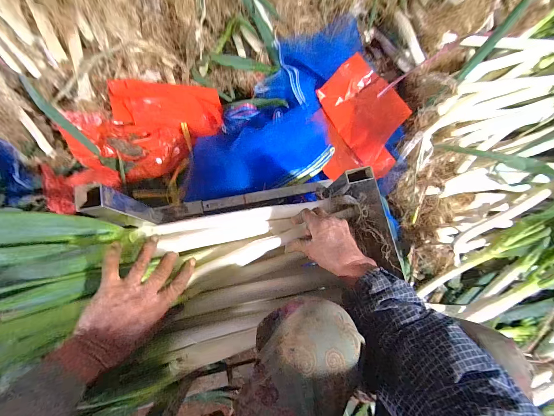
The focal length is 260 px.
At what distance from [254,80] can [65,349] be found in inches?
22.87

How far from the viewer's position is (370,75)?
2.004ft

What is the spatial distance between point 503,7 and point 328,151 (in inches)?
19.04

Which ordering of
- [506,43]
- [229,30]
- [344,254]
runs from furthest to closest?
[506,43]
[229,30]
[344,254]

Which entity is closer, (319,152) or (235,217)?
(235,217)

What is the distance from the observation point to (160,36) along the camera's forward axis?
54.7 cm

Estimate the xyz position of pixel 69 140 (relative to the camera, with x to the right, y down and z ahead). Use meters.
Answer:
(-0.503, -0.164, 0.638)

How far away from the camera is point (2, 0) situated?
1.607 ft

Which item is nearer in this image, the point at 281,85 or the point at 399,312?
the point at 399,312

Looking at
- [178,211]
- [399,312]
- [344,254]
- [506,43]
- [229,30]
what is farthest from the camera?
[506,43]

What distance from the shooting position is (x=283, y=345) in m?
0.272

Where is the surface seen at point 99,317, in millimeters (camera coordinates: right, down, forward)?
(-208, 128, 308)

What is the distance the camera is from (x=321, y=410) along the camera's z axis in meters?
0.257

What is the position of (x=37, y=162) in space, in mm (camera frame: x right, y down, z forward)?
(-600, -113, 658)

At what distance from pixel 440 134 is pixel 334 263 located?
0.487m

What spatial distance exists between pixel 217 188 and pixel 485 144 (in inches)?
24.73

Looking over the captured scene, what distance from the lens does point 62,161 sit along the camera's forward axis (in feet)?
2.228

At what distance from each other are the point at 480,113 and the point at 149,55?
75.5 cm

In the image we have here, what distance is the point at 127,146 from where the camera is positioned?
0.659 metres

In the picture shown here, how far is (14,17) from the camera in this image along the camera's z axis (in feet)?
1.653

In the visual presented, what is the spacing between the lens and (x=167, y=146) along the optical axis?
2.135 ft

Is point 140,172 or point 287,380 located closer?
point 287,380

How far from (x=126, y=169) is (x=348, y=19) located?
62.3 centimetres
